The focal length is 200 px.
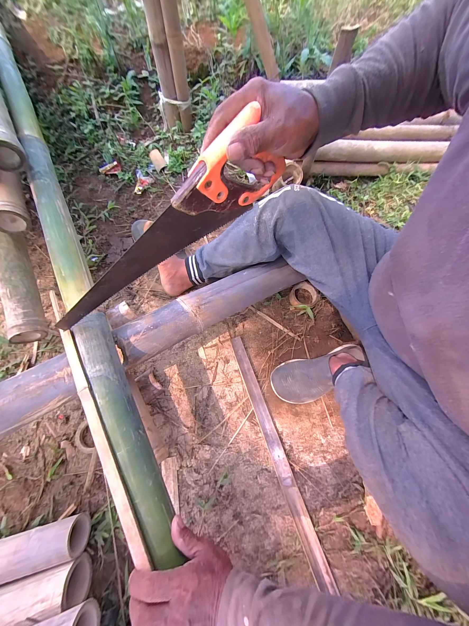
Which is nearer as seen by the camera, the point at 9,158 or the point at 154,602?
the point at 154,602

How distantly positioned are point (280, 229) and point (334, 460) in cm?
57.5

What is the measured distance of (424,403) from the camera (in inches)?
10.35

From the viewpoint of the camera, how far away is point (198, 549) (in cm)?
29.3

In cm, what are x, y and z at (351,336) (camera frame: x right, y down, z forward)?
(35.0, 7.1, 60.5)

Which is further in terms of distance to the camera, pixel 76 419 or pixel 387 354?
pixel 76 419

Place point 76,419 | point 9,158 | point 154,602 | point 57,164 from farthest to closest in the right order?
point 57,164 > point 76,419 > point 9,158 > point 154,602

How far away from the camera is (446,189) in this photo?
0.189m

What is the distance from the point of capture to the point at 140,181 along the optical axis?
2.757 feet

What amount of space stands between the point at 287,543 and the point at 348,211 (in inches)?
28.83

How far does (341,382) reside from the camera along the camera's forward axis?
0.432m

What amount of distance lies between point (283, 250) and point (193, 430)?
52.0 cm

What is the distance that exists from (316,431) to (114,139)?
4.351 ft

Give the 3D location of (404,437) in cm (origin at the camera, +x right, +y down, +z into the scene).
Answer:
(20.3, 14.9, 24.2)

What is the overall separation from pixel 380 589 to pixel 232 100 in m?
0.864

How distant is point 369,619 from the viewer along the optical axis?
201 millimetres

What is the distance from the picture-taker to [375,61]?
0.742 feet

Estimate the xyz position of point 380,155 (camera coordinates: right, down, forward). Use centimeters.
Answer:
(55.0, -59.3, 76.3)

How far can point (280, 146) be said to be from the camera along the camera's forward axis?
0.761 ft

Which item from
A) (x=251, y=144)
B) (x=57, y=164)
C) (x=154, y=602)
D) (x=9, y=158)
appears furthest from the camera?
(x=57, y=164)

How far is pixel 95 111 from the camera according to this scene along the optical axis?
93.1cm

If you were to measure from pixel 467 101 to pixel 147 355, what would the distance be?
57.5 cm

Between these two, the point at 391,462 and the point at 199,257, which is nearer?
the point at 391,462
